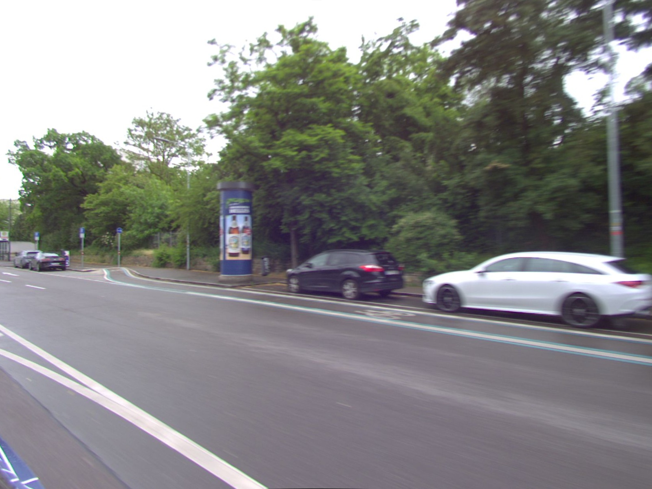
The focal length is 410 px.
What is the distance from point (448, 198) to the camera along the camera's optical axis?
1681cm

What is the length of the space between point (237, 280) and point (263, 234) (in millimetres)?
7115

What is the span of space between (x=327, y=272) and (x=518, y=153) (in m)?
6.86

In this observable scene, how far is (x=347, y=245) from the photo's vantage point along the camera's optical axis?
69.7ft

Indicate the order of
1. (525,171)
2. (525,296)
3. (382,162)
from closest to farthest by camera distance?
(525,296)
(525,171)
(382,162)

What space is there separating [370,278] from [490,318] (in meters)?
3.60

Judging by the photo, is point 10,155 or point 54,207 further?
point 54,207

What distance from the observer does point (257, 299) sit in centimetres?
1257

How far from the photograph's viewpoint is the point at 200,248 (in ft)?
97.6

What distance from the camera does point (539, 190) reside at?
1282 centimetres

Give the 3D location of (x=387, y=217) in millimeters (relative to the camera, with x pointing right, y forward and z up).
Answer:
(2954, 19573, 1270)

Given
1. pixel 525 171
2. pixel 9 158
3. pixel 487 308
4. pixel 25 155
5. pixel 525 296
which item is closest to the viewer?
pixel 525 296

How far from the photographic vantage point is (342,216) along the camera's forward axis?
1794 cm

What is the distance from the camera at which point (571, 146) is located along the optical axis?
11.9 meters

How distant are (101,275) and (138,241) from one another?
9.99m

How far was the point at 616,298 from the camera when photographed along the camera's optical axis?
7453 millimetres

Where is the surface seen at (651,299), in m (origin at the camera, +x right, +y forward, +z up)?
(5.75, 7.28, -0.95)

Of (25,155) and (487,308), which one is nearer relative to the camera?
(487,308)

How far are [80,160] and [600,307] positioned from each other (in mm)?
54030

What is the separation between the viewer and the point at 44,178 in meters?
44.1

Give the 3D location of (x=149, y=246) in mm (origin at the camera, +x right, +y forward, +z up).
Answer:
(-15335, 35129, -181)

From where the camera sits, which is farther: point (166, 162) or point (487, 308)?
point (166, 162)

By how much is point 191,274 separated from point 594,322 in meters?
20.2
